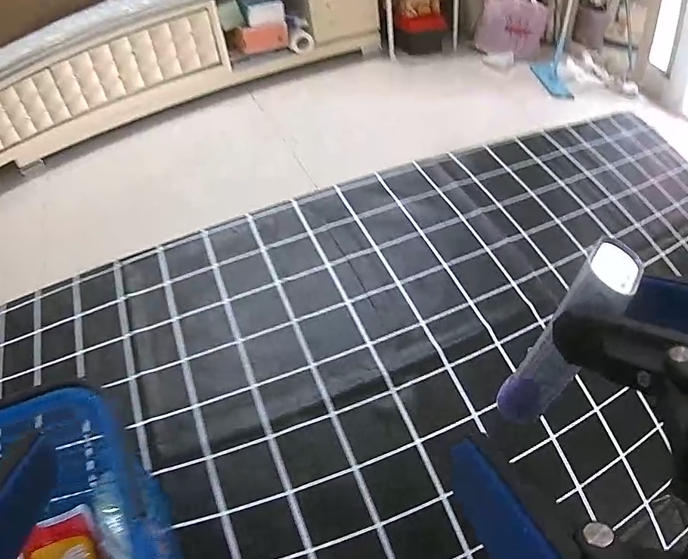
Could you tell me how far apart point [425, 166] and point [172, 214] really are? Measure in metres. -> 0.832 metres
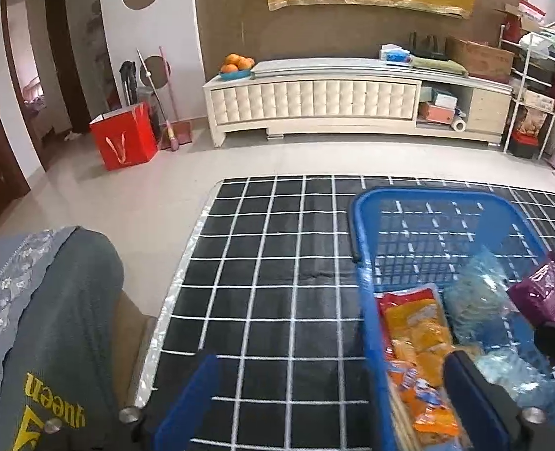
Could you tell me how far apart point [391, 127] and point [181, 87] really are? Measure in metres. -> 1.371 metres
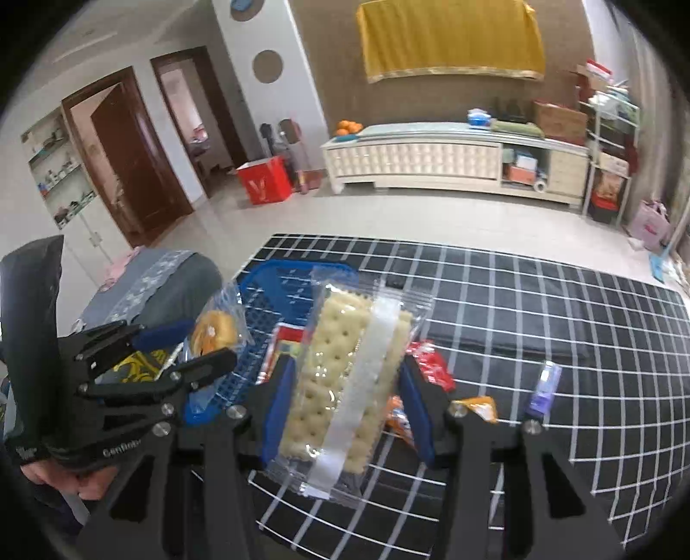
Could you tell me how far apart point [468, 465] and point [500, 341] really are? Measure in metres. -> 0.357 metres
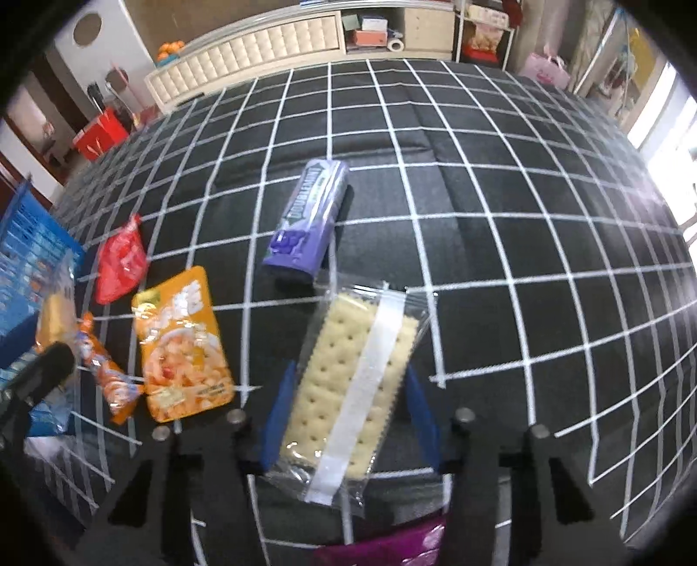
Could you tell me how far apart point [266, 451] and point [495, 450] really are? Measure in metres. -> 0.067 metres
